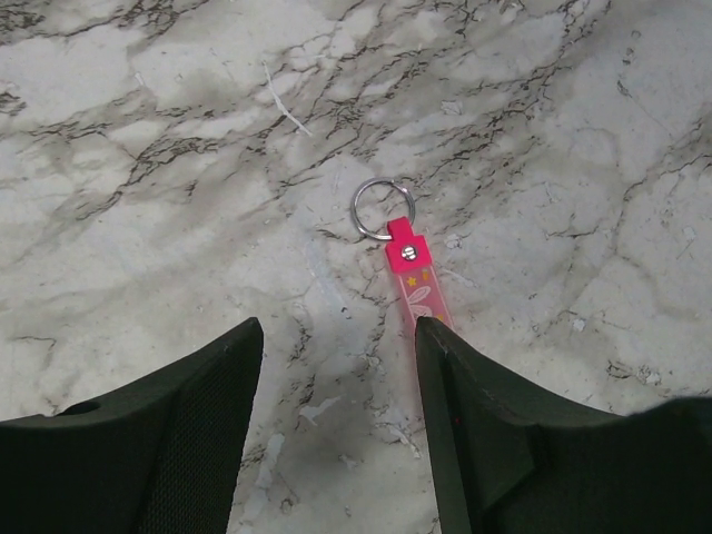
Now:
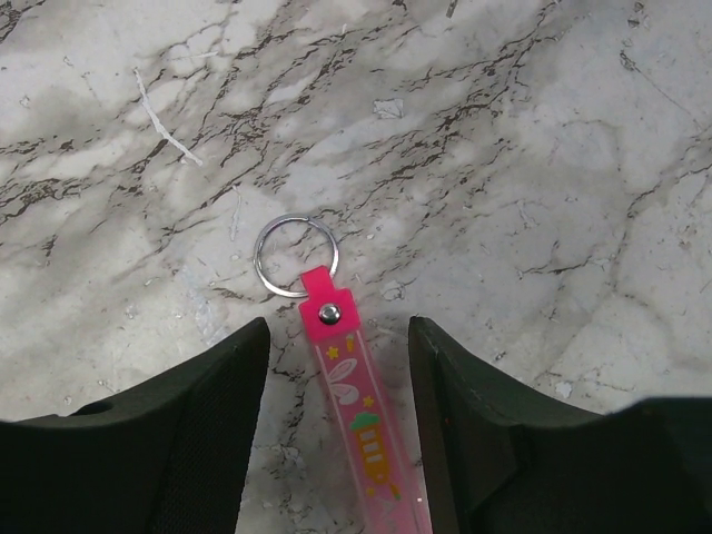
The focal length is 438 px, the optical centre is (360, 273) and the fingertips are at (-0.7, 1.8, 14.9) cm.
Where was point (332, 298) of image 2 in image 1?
[411, 241]
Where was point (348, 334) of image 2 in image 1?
[424, 268]
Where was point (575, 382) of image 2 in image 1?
[587, 319]
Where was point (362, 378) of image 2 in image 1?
[434, 301]
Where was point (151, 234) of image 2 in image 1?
[271, 185]
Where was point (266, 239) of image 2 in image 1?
[360, 196]
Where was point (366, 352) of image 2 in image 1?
[437, 282]
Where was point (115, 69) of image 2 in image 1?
[248, 60]
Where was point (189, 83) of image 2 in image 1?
[304, 76]
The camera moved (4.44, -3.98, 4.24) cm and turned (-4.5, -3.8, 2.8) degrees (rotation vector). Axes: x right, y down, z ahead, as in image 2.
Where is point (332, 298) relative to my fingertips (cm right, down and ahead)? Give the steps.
Match in image 1: (411, 241)
Lens distortion: small
Corrected for the turn = (411, 241) rotated by (4.5, 3.8, -2.8) degrees = (439, 202)
Disparity in x = 439 - 332 = 107 px
Pixels from centre = 439 - 360 = 79 px
Depth = (focal length × move right - pixels from centre × move ahead) / disparity = (438 × 4.44 - 79 × 4.24) / 107 = (1944.72 - 334.96) / 107 = 1609.76 / 107 = 15.0 cm
Right of the camera = (x - centre x) × depth / focal length = (332 - 360) × 15.0 / 438 = -1.0 cm
Down from the camera = (y - centre y) × depth / focal length = (298 - 273) × 15.0 / 438 = 0.9 cm
Offset = (right, down, depth) - fingertips = (-1.0, 0.9, 15.0) - (-0.7, 1.8, 14.9) = (-0.3, -0.9, 0.1) cm
If I closed now, would that point be between the fingertips? maybe
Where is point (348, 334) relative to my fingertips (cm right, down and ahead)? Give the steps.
Match in image 1: (424, 268)
Lens distortion: small
Corrected for the turn = (424, 268) rotated by (4.5, 3.8, -2.8) degrees = (453, 229)
Disparity in x = 453 - 348 = 105 px
Pixels from centre = 453 - 360 = 93 px
Depth = (focal length × move right - pixels from centre × move ahead) / disparity = (438 × 4.44 - 93 × 4.24) / 105 = (1944.72 - 394.32) / 105 = 1550.4 / 105 = 14.8 cm
Right of the camera = (x - centre x) × depth / focal length = (348 - 360) × 14.8 / 438 = -0.4 cm
Down from the camera = (y - centre y) × depth / focal length = (334 - 273) × 14.8 / 438 = 2.1 cm
Offset = (right, down, depth) - fingertips = (-0.4, 2.1, 14.8) - (-0.7, 1.8, 14.9) = (0.3, 0.3, -0.1) cm
If I closed now, would that point be between the fingertips? yes
